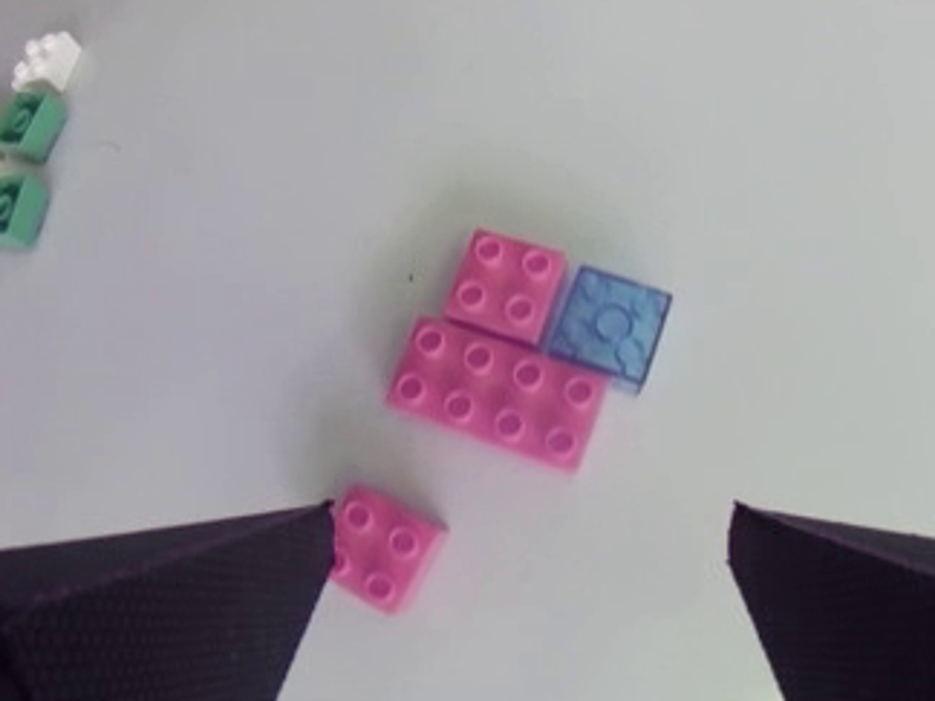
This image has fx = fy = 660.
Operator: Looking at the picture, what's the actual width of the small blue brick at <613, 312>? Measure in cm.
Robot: 3.1 centimeters
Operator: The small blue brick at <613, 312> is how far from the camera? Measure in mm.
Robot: 203 millimeters
